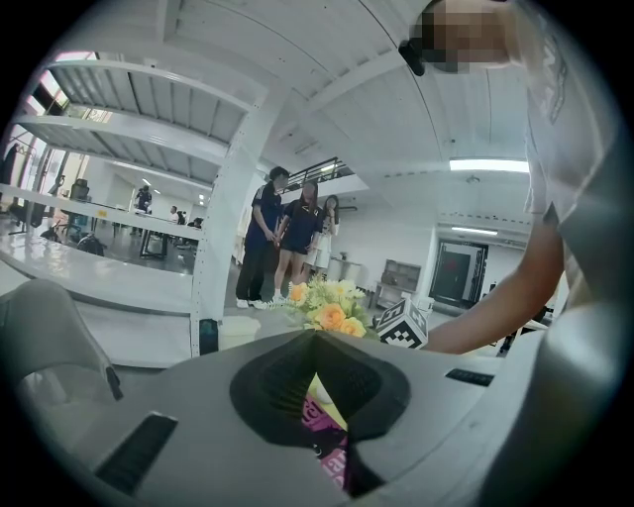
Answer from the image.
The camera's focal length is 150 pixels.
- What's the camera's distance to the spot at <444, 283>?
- 476 cm.
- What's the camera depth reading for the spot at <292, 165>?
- 797 cm.
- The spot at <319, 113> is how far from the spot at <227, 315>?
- 273 cm.
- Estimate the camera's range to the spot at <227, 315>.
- 133 cm.
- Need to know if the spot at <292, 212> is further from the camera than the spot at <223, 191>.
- Yes.
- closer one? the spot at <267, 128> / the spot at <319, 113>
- The spot at <267, 128>.
